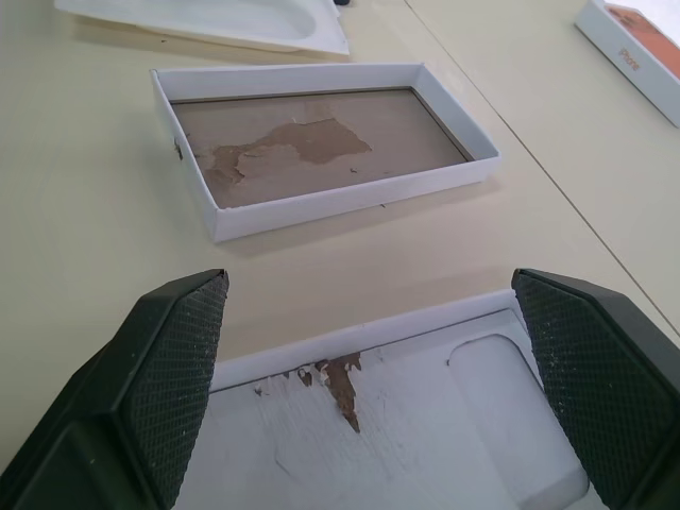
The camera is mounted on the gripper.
How far away does point column 568, row 386 sit from the point where this was shot?

3.1 inches

What depth does the camera see point column 340, row 425 at?

5.9 inches

Guess how far point column 598, row 404 is from the lens.

2.7 inches

